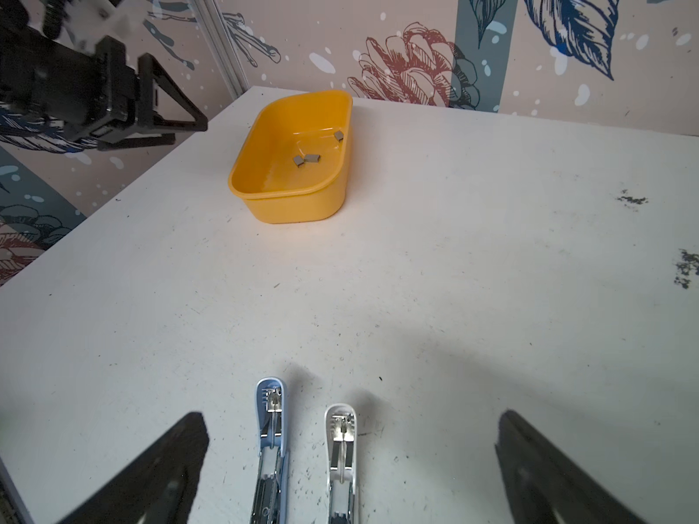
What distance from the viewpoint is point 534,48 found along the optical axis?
431 mm

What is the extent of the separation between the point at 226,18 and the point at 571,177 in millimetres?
761

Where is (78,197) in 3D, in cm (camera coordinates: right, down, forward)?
(-52.8, -11.8, 57.8)

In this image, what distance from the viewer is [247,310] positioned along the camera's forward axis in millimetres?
356

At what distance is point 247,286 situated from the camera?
14.85 inches

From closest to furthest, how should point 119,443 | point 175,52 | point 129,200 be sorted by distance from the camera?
1. point 119,443
2. point 129,200
3. point 175,52

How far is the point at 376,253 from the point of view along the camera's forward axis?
36.9 centimetres

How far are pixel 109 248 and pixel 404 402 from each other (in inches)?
19.75

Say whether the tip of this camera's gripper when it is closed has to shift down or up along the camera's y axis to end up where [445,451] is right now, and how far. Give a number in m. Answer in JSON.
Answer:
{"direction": "down", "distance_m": 0.096}

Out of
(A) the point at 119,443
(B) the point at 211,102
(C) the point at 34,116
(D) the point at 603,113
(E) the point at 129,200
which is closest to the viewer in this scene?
(C) the point at 34,116

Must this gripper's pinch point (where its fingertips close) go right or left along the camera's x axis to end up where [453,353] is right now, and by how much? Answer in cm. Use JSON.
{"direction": "right", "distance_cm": 10.0}

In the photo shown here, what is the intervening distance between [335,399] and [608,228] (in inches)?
13.61

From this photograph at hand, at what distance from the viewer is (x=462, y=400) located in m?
0.260

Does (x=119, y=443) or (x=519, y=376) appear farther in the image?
(x=119, y=443)

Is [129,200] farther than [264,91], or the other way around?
[264,91]

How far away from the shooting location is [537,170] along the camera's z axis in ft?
1.302

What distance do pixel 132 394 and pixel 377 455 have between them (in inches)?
10.63

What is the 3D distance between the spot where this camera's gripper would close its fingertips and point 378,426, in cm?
19.0

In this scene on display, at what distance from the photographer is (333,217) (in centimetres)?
41.9

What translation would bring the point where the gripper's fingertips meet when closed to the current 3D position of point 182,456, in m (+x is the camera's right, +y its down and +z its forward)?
(-0.046, 0.002, -0.012)

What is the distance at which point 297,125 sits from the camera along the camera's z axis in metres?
0.540

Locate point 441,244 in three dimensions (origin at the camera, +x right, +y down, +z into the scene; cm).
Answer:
(11.2, -2.0, 35.9)

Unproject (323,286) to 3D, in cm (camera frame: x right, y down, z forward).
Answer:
(-3.1, 2.7, 35.6)

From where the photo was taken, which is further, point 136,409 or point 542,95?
point 542,95

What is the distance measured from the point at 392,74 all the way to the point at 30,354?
693 millimetres

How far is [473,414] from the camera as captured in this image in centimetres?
25.3

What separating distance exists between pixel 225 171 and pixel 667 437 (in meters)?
0.630
